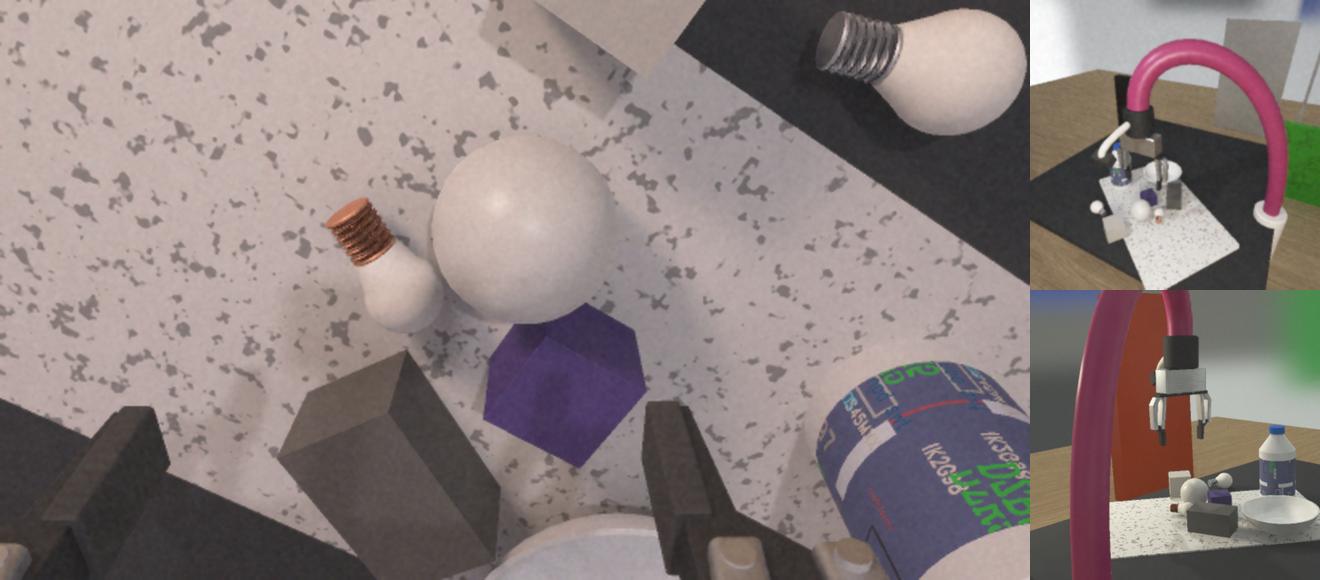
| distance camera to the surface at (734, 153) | 24.4 cm |
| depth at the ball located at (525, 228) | 20.1 cm |
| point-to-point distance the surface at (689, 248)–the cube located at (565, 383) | 6.5 cm |
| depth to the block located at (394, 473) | 26.3 cm |
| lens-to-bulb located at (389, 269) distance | 24.4 cm |
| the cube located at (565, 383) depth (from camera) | 24.2 cm |
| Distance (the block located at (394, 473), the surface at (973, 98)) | 21.0 cm |
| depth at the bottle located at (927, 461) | 22.7 cm |
